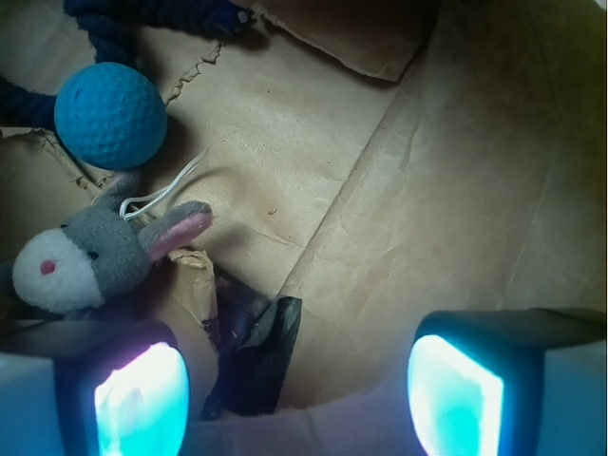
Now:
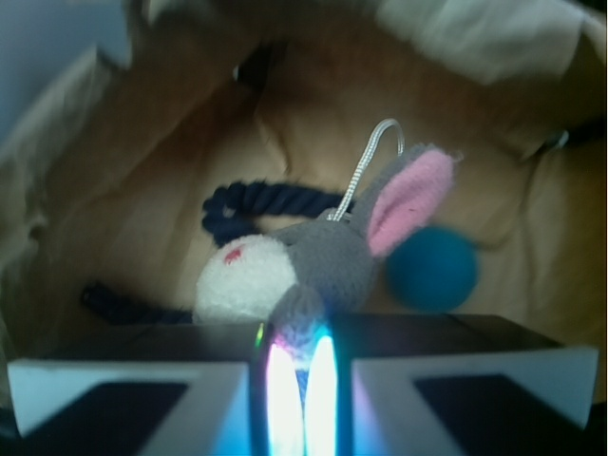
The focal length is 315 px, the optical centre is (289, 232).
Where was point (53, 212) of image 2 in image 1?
out of view
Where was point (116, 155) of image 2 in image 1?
out of view
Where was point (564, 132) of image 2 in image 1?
out of view
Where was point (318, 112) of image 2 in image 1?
out of view
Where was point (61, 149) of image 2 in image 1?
out of view
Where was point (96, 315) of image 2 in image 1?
out of view
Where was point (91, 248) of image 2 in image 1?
out of view
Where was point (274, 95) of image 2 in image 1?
out of view
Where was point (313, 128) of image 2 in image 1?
out of view
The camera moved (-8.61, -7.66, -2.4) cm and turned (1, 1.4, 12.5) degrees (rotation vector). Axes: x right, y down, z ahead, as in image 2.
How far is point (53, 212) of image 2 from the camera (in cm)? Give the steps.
Match in image 1: out of view, so can't triangulate
Estimated depth ~ 10.7 cm
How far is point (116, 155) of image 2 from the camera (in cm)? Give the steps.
Match in image 1: out of view, so can't triangulate
Estimated depth ~ 11.9 cm
